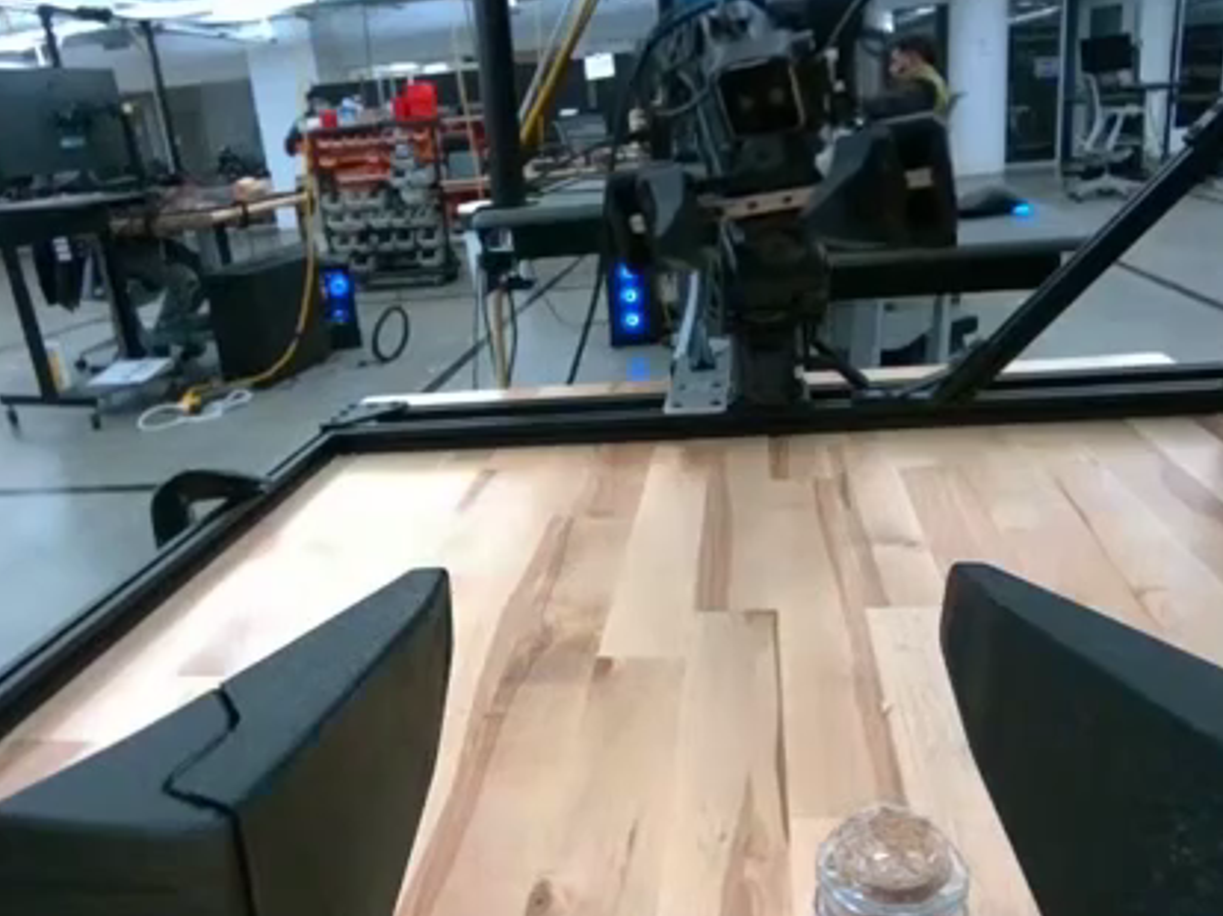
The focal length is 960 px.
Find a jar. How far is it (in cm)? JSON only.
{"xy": [884, 887], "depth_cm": 24.8}
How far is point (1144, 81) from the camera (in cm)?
466.1
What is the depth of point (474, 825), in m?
0.363
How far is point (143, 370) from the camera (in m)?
4.552
